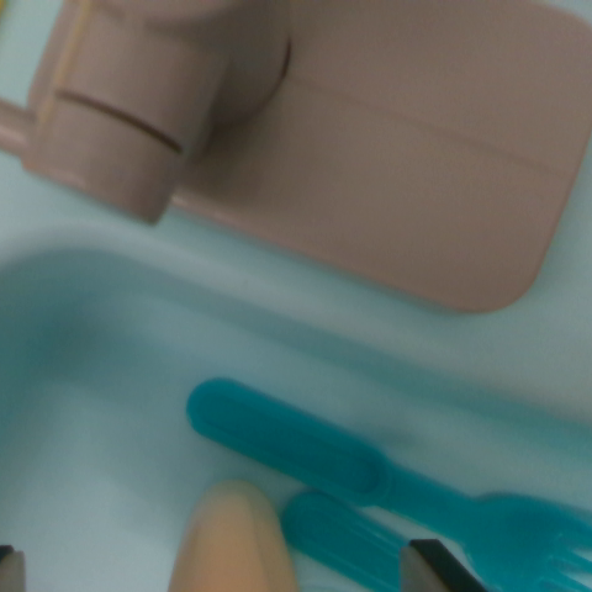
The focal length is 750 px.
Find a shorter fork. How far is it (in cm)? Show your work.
Pixel: (347, 540)
Opposite edges: (331, 568), (360, 516)
Span in the image = √((360 - 331)² + (568 - 516)²) = 60 px
Actual span ≈ 1.4 cm
Depth = focal length · actual span / span in the image = 750 · 1.4 / 60 = 17.5 cm
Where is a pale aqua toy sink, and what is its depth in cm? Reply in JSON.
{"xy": [1, 370], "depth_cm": 16.7}
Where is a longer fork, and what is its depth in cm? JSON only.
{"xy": [359, 469], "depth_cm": 18.7}
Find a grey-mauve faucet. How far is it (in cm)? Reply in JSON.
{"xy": [131, 111], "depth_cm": 8.3}
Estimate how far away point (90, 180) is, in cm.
8.4
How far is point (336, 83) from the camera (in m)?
0.115
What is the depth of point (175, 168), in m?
0.089
